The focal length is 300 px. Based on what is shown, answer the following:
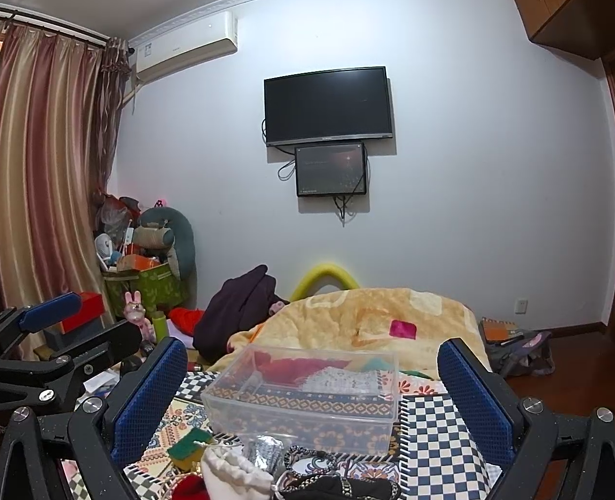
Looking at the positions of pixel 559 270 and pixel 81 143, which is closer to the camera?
pixel 559 270

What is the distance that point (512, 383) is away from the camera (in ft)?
3.918

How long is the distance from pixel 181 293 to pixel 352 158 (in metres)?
1.407

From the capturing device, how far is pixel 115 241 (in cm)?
180.2

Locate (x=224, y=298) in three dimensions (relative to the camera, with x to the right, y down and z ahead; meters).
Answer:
(-0.324, 0.188, 1.131)

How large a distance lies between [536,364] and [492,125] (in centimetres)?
138.8

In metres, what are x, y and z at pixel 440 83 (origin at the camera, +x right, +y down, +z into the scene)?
(0.784, -0.994, 1.452)

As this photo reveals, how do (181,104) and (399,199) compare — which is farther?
(181,104)

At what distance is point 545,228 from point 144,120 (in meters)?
2.911

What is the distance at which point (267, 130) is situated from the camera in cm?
166.2

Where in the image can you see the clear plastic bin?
(302, 402)

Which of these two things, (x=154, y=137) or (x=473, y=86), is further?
(x=154, y=137)

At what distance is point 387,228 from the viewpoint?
1.681m

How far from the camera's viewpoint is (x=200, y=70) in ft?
5.756

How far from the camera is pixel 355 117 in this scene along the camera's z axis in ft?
5.050

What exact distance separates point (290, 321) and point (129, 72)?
7.784 feet

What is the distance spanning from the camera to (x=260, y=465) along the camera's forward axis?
0.271 meters

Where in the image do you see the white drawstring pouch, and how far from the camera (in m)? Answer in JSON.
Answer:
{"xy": [235, 490], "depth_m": 0.231}

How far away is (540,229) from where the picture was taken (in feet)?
4.773
